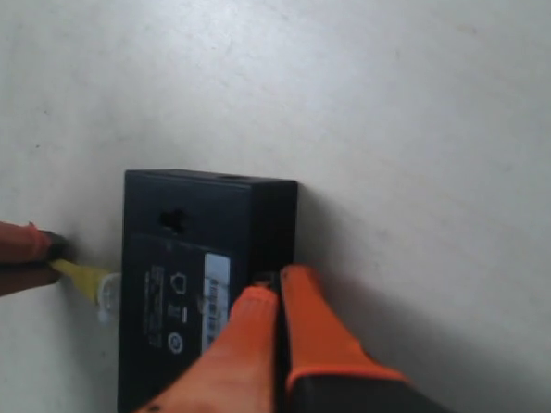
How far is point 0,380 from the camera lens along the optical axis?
9.87 inches

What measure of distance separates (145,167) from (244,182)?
0.070 m

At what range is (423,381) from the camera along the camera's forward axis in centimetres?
11.6

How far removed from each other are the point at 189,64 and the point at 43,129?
0.312 ft

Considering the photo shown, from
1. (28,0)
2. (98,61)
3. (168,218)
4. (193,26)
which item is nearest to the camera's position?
(168,218)

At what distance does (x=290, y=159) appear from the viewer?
0.132 meters

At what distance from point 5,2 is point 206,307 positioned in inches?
7.94

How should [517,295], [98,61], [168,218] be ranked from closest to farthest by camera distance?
1. [517,295]
2. [168,218]
3. [98,61]

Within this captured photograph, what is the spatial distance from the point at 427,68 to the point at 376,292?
0.058 meters

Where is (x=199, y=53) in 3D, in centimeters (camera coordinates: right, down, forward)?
(-2.5, -5.1, 15.1)

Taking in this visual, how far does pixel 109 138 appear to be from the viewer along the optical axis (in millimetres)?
182

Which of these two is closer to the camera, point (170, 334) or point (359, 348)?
point (359, 348)

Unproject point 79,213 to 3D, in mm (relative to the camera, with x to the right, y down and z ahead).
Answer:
(-84, 3, 197)

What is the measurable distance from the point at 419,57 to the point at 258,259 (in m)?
0.064

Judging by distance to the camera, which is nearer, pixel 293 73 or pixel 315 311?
pixel 315 311

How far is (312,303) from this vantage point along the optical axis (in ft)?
0.321

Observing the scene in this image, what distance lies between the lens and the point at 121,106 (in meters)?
0.176

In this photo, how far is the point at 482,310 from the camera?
0.351 ft

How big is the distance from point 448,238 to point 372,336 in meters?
0.033

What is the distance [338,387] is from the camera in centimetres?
6.9

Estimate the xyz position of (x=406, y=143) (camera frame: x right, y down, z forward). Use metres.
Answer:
(0.033, -0.016, 0.114)

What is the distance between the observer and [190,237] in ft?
0.406
